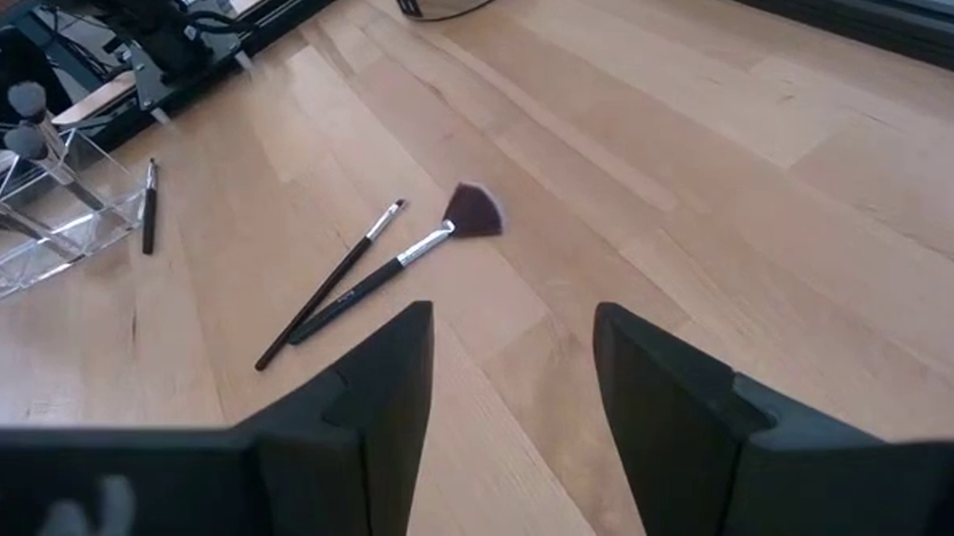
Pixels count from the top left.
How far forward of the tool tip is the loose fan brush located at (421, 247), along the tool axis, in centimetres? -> 20.8
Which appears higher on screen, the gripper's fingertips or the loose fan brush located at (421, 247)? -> the loose fan brush located at (421, 247)
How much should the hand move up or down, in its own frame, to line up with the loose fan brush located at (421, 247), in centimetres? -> 5.6 down
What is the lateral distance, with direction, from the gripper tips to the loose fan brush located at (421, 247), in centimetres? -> 3.8 left
